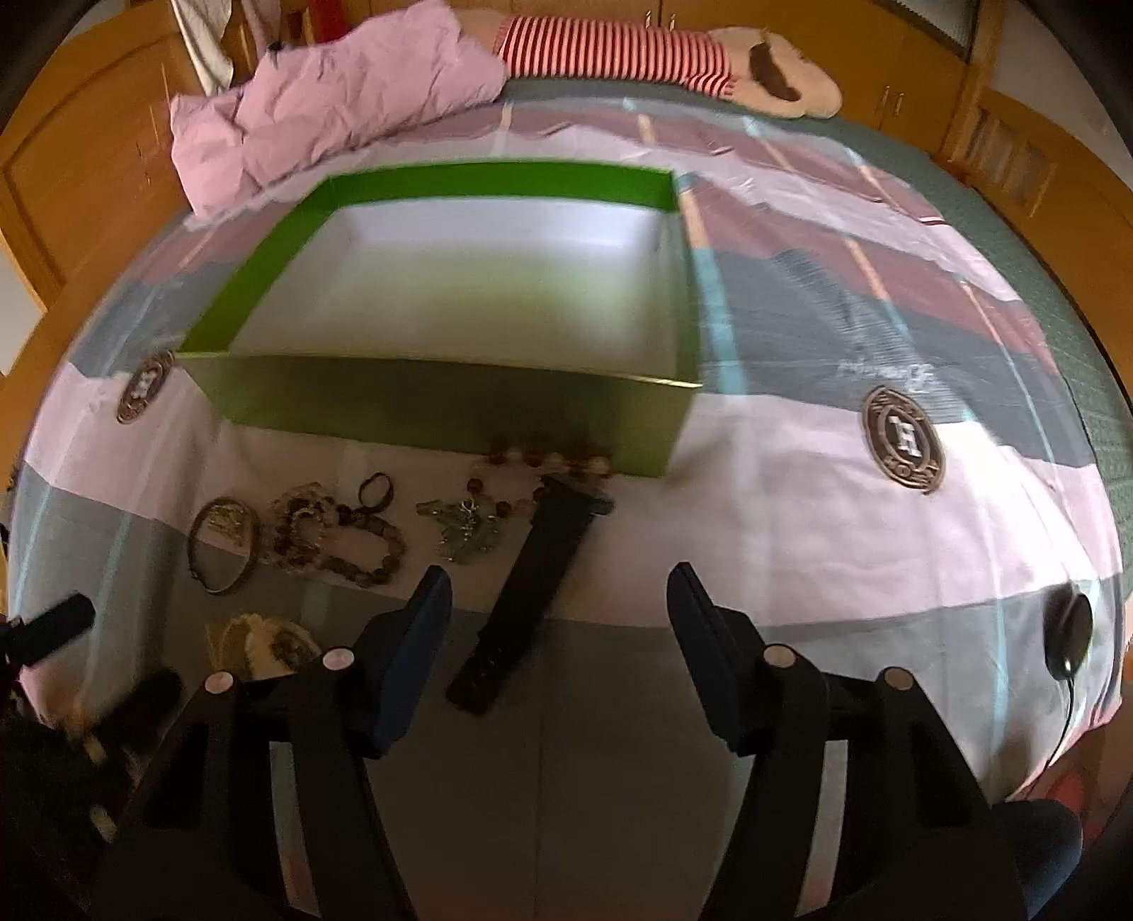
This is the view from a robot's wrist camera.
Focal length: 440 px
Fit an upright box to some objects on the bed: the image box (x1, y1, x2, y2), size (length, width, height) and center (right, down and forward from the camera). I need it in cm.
black strap: [446, 475, 613, 715]; [10.3, 2.7, 2.4]; [-1.9, 5.7, 17.3] cm
green box: [178, 161, 700, 476]; [28.7, 21.4, 7.1]; [-7.8, -11.4, 23.9] cm

